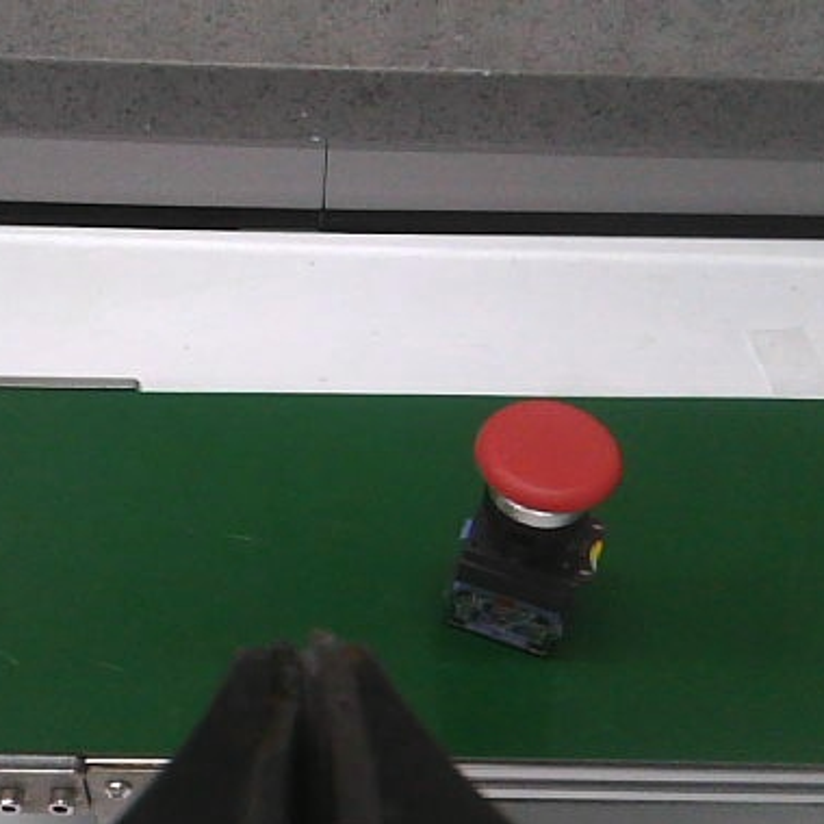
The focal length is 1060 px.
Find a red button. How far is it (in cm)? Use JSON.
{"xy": [545, 454], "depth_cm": 28.9}
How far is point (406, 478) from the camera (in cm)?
37.5
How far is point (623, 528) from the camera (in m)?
0.361
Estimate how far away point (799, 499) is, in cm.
37.0
